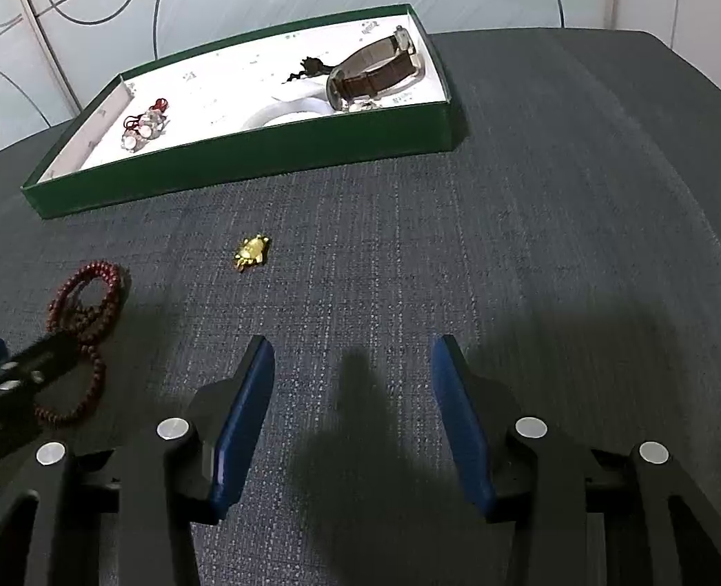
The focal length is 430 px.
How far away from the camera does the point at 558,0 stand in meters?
0.363

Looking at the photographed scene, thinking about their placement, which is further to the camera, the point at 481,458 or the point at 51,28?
the point at 51,28

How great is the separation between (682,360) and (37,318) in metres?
0.353

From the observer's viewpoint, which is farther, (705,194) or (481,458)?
(705,194)

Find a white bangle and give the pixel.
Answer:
(285, 116)

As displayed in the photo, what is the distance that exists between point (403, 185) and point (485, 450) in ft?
0.590

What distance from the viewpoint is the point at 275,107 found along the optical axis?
29.4 cm

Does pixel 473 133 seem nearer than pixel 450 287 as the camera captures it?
No

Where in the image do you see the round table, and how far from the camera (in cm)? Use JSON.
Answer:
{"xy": [630, 245], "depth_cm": 18.1}

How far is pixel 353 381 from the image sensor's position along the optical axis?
0.168m

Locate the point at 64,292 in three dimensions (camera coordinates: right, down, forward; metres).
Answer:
(-0.185, 0.005, 0.220)

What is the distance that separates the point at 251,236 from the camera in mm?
226

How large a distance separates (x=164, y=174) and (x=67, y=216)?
4.29 inches

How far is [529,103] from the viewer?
264mm

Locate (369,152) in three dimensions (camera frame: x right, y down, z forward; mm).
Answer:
(6, -83, 243)

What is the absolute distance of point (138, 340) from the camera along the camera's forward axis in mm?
196

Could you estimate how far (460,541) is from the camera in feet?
0.409

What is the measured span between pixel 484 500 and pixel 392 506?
0.257 ft

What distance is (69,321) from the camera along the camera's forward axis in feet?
0.684
